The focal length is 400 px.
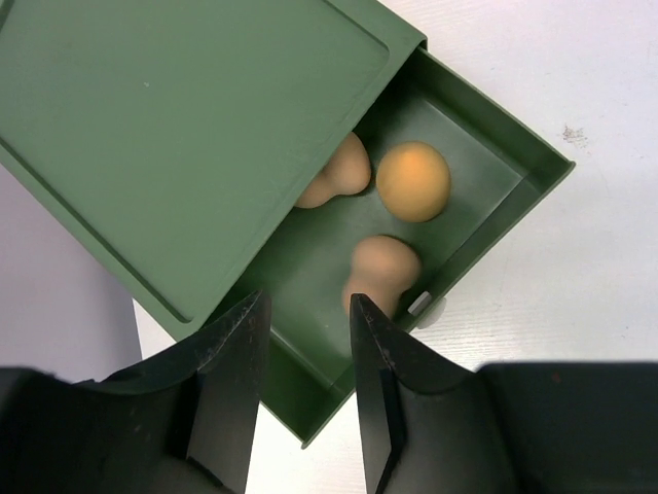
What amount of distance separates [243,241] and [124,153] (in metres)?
0.082

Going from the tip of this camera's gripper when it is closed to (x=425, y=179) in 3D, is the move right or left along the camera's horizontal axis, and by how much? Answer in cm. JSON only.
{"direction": "right", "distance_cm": 5.4}

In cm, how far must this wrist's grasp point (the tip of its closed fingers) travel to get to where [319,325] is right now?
11.3

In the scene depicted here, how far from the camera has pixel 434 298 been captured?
0.657 feet

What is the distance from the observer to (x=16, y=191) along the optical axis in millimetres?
394

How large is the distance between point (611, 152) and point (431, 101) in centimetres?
20.7

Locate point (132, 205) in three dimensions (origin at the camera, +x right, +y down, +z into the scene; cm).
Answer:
(-10.1, -2.5, 21.0)

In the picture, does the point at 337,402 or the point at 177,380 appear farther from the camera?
the point at 337,402

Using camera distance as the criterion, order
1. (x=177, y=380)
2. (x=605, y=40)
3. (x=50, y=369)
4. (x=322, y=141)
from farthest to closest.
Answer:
1. (x=50, y=369)
2. (x=605, y=40)
3. (x=322, y=141)
4. (x=177, y=380)

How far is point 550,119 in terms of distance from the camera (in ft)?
1.116

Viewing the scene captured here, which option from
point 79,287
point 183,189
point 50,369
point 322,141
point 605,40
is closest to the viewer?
point 322,141

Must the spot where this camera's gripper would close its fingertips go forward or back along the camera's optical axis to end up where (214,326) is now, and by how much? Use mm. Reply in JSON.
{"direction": "back", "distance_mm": 44}

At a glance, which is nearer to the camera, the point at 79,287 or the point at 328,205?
the point at 328,205

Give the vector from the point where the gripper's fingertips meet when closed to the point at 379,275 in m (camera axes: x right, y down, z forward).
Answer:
(0.034, -0.005, 0.063)

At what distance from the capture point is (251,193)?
189mm

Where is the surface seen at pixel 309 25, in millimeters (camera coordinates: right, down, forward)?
(-7, -100, 175)

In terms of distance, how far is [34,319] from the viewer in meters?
0.394

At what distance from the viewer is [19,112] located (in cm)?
22.7

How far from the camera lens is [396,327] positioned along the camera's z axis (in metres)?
0.106

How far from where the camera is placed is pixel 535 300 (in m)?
0.357

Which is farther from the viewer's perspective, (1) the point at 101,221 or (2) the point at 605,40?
(2) the point at 605,40

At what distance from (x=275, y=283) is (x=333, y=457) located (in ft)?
0.850

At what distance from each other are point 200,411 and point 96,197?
0.188 m

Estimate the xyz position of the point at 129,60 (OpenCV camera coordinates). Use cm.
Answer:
(-10.0, -9.9, 20.3)

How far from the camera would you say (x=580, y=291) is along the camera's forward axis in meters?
0.346

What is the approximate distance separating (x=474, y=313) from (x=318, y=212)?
20.5 cm

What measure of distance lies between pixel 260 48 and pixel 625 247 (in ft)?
1.088
